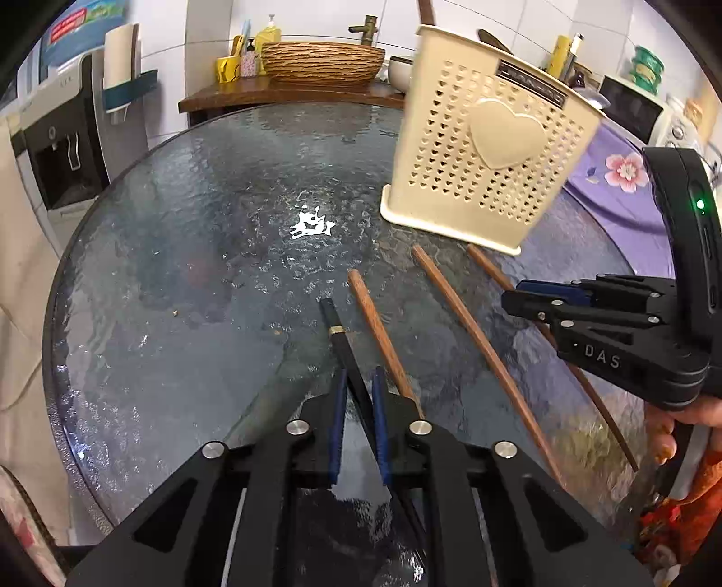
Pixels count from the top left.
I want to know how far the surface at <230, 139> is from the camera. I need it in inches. Approx. 11.7in.
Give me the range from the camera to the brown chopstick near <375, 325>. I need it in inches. Approx. 6.0in.
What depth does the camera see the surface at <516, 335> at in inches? Approx. 6.6in.
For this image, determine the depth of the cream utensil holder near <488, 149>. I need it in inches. Approx. 5.9in.
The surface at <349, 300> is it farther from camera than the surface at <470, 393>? Yes.
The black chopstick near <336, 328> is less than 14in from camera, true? Yes.
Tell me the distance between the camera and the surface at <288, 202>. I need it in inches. Approx. 8.4in.
